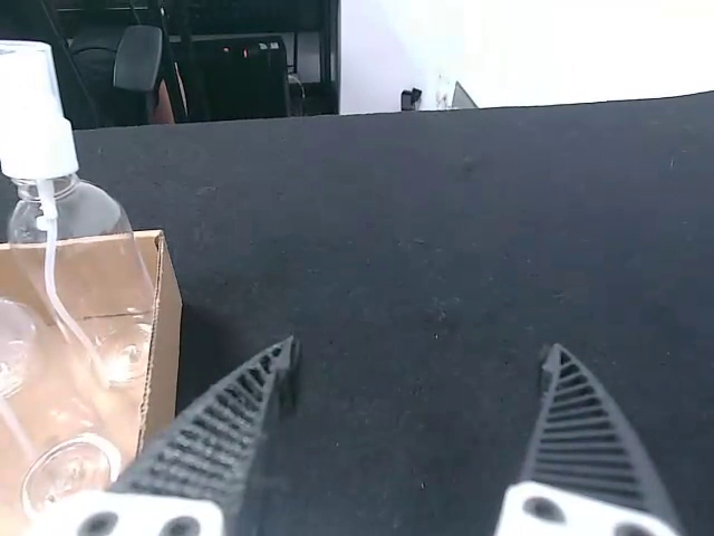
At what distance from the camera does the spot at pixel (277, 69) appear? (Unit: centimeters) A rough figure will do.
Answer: I'd estimate 162 centimeters.
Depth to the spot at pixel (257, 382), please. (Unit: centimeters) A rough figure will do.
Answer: Close to 11 centimeters.
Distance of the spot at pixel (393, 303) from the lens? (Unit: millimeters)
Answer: Roughly 284 millimeters.
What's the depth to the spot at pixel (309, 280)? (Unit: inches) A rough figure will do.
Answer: It's about 12 inches away.
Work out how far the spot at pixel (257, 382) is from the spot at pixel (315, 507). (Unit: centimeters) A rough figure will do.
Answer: About 12 centimeters apart.
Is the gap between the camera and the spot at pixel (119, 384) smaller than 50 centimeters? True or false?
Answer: True
